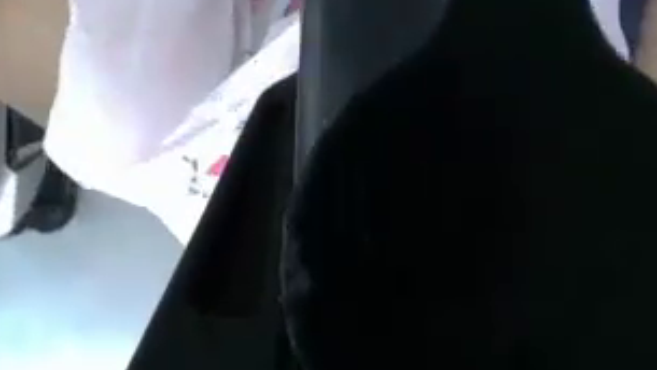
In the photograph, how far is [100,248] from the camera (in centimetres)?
200.2

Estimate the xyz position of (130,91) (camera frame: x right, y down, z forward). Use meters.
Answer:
(-0.129, -0.063, 0.464)

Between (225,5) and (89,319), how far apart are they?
5.862 feet

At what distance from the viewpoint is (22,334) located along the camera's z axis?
7.720 ft

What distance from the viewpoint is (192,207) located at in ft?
1.263

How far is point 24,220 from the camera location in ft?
6.212

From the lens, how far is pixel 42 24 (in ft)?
2.045

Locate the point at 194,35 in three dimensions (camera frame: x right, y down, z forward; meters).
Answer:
(-0.087, -0.100, 0.463)

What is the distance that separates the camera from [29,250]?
7.520ft

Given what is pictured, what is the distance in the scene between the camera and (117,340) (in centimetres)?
196.6

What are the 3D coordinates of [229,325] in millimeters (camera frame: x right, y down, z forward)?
(-11, 16, 82)

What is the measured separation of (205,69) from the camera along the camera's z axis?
0.467m

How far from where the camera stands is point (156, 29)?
1.537 ft
